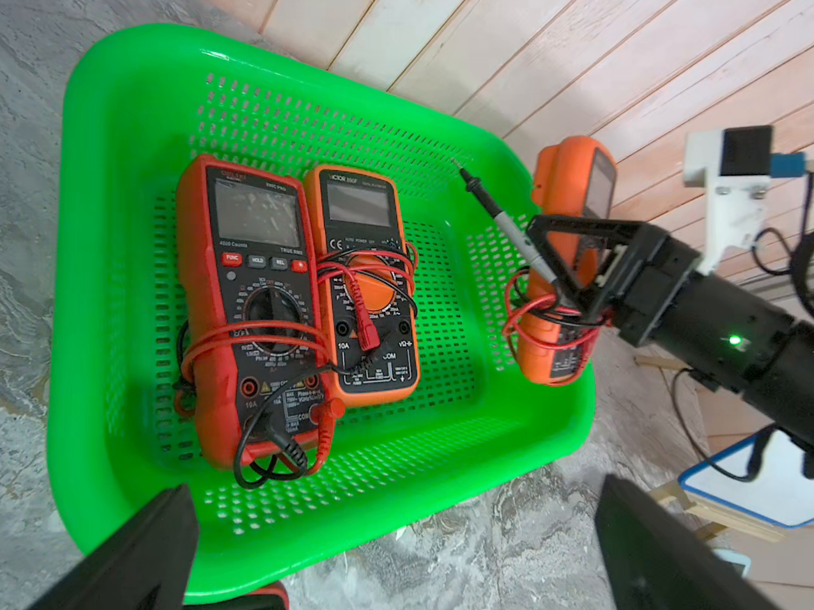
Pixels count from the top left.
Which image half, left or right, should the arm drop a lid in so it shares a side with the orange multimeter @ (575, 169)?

right

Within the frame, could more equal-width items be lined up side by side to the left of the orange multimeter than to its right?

yes

